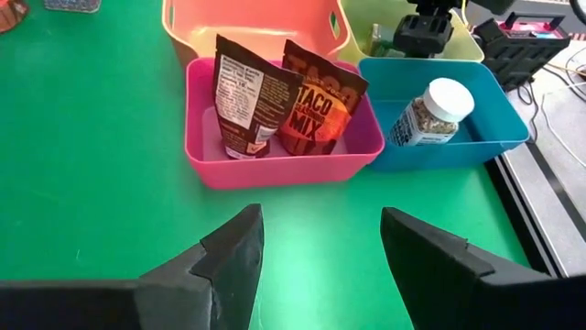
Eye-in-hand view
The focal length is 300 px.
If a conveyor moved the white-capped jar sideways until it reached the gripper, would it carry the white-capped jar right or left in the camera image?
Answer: left
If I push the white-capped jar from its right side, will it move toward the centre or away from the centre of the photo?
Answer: toward the centre
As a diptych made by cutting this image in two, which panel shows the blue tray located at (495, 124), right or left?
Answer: right
